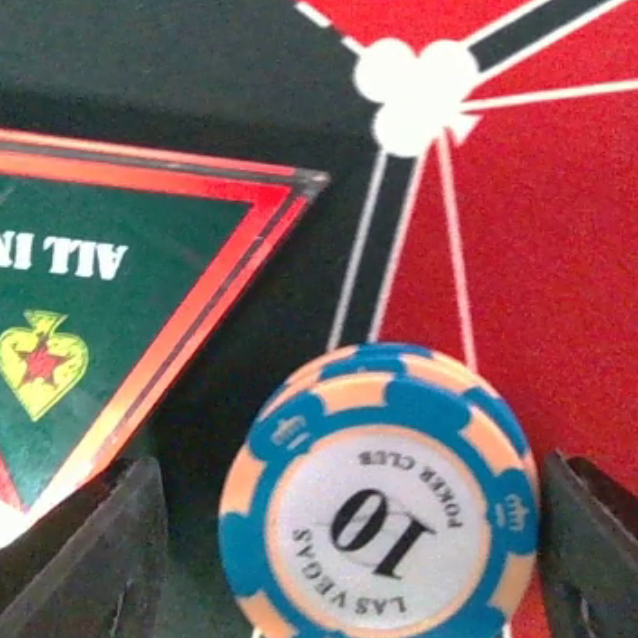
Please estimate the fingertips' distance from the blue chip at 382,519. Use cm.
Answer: About 0.9 cm from the blue chip at 382,519.
